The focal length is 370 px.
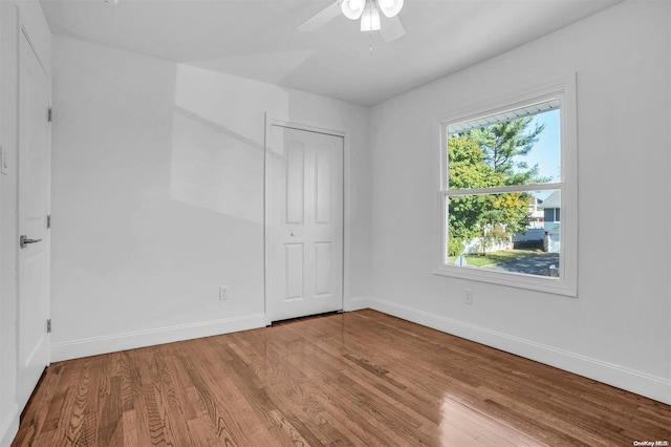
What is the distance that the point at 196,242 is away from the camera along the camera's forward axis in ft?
11.0

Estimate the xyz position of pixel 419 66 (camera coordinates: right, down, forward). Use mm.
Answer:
(760, -1411, 3311)

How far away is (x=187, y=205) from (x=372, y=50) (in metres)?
2.09

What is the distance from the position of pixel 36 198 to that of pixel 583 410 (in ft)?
11.7

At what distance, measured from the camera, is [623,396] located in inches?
88.8

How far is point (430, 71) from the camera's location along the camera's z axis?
3432 millimetres

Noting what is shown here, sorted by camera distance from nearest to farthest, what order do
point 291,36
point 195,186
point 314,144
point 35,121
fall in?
1. point 35,121
2. point 291,36
3. point 195,186
4. point 314,144

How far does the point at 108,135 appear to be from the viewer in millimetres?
2961

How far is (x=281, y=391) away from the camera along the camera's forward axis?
7.53ft

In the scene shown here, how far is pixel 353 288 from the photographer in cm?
441

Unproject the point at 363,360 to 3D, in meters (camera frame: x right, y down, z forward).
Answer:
(0.21, 1.05, 2.81)

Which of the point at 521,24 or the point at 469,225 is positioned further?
the point at 469,225

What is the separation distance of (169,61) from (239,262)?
75.4 inches

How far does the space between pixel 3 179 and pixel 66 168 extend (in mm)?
1215

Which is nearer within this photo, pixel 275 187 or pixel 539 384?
pixel 539 384

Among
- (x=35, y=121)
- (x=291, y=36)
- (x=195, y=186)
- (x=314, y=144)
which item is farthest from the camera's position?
(x=314, y=144)

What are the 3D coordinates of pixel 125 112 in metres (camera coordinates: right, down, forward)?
(-1.74, -0.91, 3.04)

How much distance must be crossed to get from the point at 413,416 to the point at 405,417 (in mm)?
49

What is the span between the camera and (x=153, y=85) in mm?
3166

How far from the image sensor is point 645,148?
228 centimetres

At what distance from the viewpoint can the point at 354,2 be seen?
1.86m

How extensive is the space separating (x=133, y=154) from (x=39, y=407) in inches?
74.4

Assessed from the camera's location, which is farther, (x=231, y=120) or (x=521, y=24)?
(x=231, y=120)
